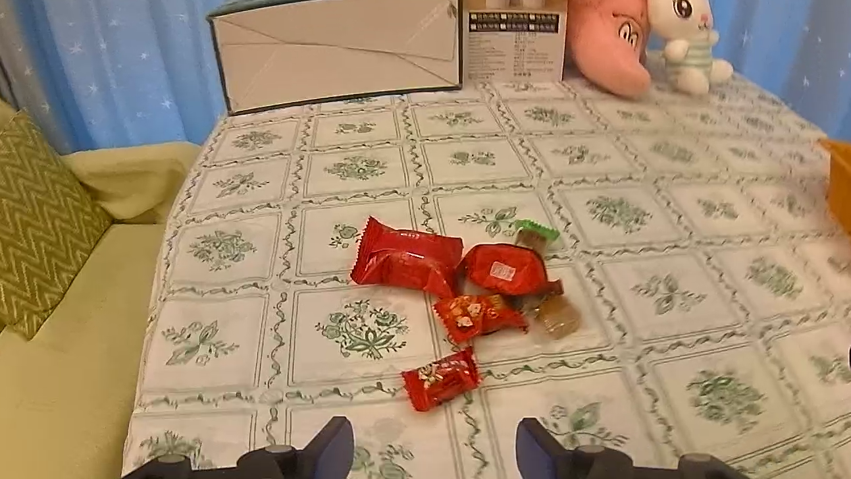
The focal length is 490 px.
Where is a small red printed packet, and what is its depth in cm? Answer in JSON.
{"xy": [446, 377], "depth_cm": 24.4}
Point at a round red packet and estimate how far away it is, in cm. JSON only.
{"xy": [512, 270], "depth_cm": 28.2}
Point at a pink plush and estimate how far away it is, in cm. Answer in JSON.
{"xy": [607, 29], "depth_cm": 51.6}
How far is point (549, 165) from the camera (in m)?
0.407
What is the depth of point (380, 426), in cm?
24.3
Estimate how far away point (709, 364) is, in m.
0.265
